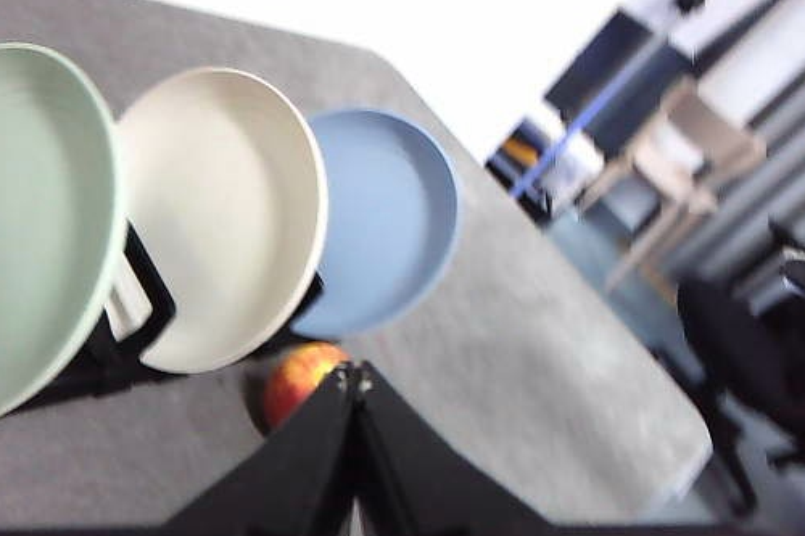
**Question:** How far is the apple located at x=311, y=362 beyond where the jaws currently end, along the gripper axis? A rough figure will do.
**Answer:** 33 centimeters

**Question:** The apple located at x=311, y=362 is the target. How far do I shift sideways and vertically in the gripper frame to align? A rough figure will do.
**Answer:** 3 centimeters to the left, then 18 centimeters down

